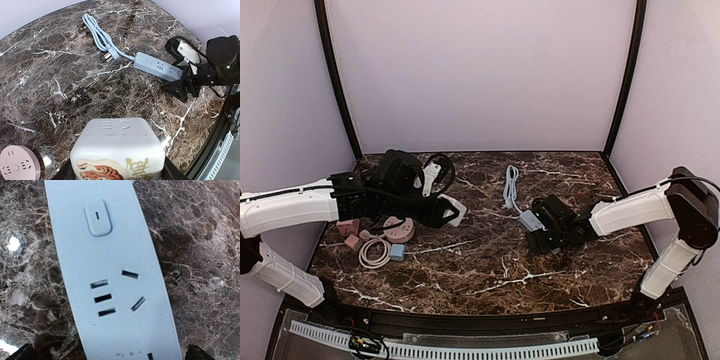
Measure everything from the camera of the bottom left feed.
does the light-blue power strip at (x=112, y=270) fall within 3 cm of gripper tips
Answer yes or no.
No.

